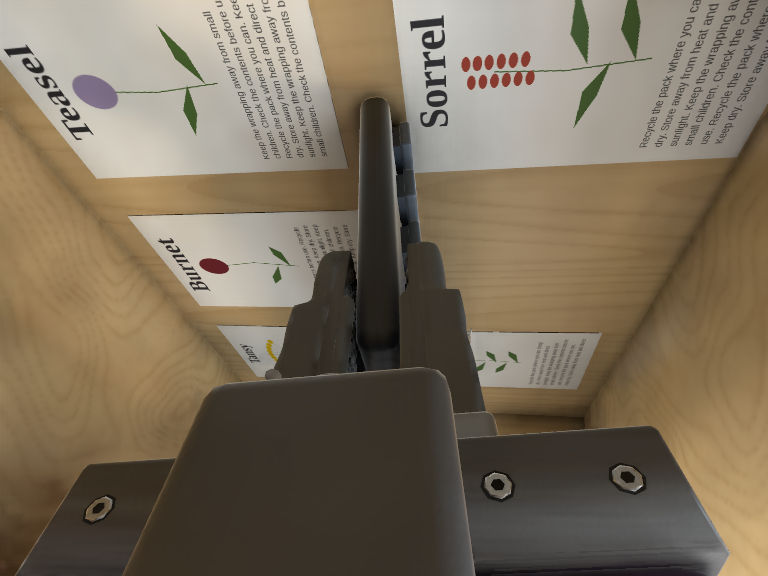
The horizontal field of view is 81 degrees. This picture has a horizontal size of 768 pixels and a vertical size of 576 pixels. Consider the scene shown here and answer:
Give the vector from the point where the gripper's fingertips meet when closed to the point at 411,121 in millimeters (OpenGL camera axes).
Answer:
(13, 74, -50)

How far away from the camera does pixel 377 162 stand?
0.166 meters

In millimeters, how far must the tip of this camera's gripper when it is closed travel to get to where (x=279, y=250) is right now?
154

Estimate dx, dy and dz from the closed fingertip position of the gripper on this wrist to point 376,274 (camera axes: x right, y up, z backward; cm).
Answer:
(-0.2, 0.1, 2.5)

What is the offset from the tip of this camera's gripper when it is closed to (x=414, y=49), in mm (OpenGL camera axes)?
(12, 93, -24)

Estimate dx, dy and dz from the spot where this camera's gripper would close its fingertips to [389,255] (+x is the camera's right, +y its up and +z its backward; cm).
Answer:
(0.2, 0.7, 2.0)

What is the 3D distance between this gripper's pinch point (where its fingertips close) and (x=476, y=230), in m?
0.121

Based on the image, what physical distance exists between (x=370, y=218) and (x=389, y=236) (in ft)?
0.033

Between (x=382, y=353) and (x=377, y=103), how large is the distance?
119 millimetres

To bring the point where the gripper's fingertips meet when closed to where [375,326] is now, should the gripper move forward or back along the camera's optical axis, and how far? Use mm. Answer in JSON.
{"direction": "back", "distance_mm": 37}

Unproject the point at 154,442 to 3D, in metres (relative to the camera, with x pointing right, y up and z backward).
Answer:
(-0.174, -0.117, -0.343)

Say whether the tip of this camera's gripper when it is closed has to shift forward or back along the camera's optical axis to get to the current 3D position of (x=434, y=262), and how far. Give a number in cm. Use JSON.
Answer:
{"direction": "back", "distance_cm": 2.2}

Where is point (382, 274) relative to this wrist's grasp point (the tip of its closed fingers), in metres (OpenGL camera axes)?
(-0.001, 0.001, 0.026)

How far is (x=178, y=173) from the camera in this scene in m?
0.249

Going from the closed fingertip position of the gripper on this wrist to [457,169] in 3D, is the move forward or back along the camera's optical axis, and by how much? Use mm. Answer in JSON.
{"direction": "forward", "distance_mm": 69}

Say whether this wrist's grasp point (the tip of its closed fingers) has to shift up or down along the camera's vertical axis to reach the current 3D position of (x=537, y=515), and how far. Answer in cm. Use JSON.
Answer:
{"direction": "down", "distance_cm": 3.3}

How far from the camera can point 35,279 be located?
0.808 feet

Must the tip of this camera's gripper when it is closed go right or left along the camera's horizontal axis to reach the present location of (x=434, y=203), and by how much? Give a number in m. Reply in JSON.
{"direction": "right", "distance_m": 0.028}

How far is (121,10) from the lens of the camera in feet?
0.595
